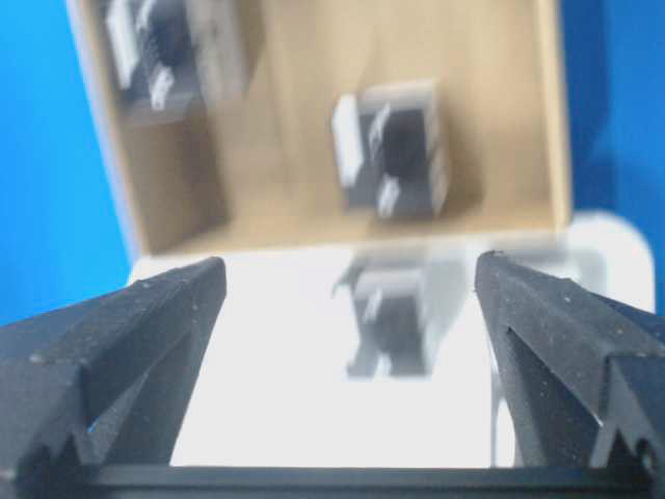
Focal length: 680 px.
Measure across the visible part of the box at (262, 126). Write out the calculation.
Actual size ≈ 22.5 cm
Edges: (99, 126), (566, 126)
Size in pixels = 566 - 99 = 467 px
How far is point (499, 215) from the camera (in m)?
0.344
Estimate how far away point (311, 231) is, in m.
0.371
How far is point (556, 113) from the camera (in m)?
0.291
